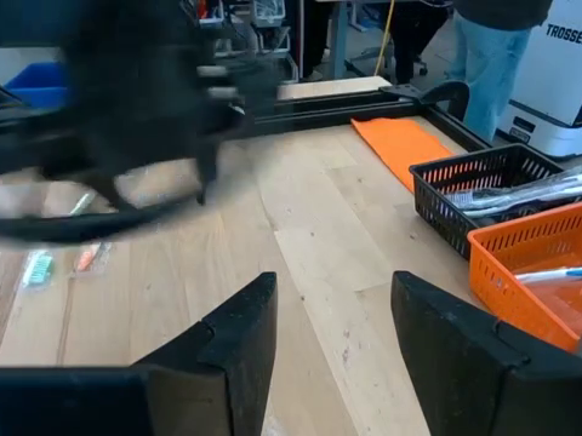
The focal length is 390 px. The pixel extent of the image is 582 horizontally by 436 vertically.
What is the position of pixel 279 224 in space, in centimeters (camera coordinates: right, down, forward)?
(-1.2, 0.7, 41.4)

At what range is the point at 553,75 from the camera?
205.4 centimetres

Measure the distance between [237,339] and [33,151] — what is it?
0.192 meters

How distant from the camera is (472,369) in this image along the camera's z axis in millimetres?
65

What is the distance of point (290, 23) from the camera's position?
2.019m

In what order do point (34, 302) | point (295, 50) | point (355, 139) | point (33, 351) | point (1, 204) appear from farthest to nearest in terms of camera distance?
point (295, 50) → point (355, 139) → point (1, 204) → point (34, 302) → point (33, 351)

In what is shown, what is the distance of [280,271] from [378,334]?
104mm

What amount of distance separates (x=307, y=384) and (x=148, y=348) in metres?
0.123

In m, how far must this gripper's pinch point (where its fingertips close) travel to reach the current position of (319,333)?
0.212

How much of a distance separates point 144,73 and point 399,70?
3.102 m

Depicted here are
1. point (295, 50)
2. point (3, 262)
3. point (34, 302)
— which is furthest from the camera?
point (295, 50)

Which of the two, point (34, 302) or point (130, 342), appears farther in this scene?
point (34, 302)

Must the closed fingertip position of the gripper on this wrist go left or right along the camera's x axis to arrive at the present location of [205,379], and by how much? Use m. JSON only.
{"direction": "left", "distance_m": 0.022}

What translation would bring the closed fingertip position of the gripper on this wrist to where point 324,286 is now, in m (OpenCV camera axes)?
(0.018, 0.042, 0.237)

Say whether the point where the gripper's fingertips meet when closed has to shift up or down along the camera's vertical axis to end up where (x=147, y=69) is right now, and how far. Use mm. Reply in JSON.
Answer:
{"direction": "up", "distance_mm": 86}

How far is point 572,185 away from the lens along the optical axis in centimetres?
36.5

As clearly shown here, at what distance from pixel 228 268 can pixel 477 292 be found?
0.719ft

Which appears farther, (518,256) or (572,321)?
(518,256)

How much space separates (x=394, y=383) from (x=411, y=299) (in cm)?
21.6

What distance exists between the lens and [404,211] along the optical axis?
1.416ft

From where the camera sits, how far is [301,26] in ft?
6.663

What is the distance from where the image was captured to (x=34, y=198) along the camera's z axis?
44.8 centimetres

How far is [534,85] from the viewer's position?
2.167m

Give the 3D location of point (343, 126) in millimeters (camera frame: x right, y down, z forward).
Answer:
(80, -139, 595)

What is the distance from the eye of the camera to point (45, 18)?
12.8 centimetres

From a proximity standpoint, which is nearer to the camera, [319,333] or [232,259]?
[319,333]

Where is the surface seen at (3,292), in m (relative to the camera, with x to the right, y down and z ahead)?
(-0.250, 0.065, 0.339)
